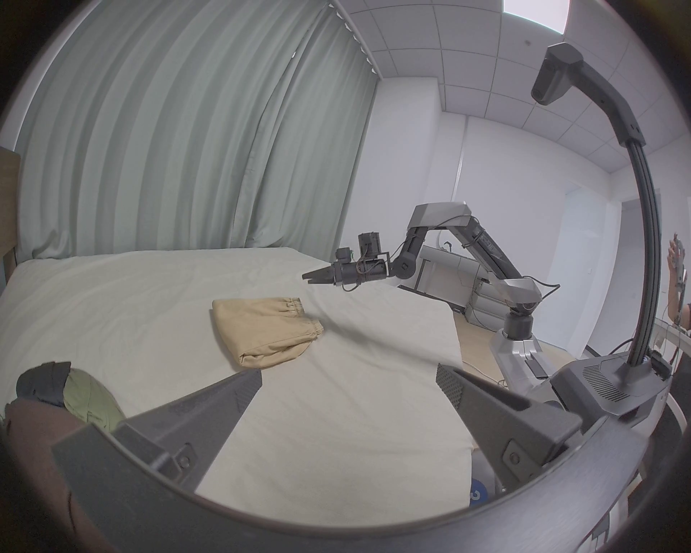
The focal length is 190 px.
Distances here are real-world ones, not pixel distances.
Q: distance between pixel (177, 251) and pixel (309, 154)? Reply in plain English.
Approximately 1.28 metres.

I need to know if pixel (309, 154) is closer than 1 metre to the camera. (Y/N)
N

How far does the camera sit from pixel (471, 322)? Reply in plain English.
Estimated at 2.11 metres.

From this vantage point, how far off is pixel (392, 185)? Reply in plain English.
About 2.00 metres from the camera.

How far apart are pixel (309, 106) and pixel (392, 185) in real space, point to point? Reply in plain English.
Around 1.21 metres, point to point.

